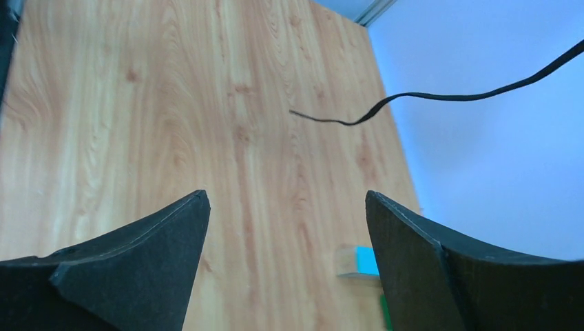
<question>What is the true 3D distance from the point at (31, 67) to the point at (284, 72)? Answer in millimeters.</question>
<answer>378 millimeters</answer>
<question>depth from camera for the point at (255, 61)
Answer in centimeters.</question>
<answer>53.6 centimeters</answer>
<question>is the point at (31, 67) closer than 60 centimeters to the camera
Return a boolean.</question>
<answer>True</answer>
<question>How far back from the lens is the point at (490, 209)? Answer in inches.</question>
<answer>22.9 inches</answer>
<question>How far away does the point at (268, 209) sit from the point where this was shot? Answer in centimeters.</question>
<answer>43.6 centimeters</answer>
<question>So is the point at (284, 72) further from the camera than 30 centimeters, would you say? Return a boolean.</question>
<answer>True</answer>
